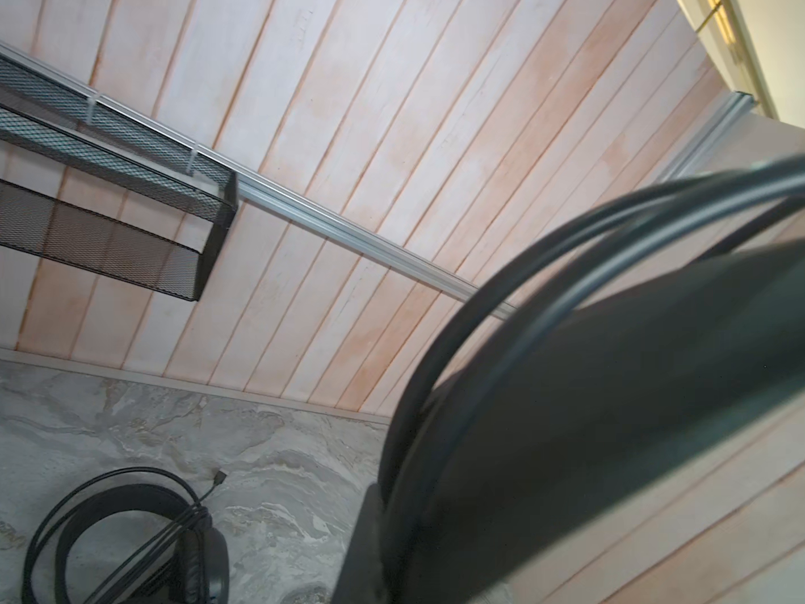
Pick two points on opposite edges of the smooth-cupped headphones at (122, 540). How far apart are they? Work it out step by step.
True size ≈ 20.9 cm
Endpoints: (31, 540), (225, 540)
Apparent size = 225 - 31 = 194 px
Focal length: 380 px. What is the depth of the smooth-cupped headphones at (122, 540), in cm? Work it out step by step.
Depth = focal length · true size / apparent size = 380 · 20.9 / 194 = 40.9 cm
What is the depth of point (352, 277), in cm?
72.3
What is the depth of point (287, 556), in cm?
56.5
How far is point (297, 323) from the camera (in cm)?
73.6
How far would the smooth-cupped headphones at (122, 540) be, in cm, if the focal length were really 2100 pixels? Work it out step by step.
Depth = focal length · true size / apparent size = 2100 · 20.9 / 194 = 226.2 cm
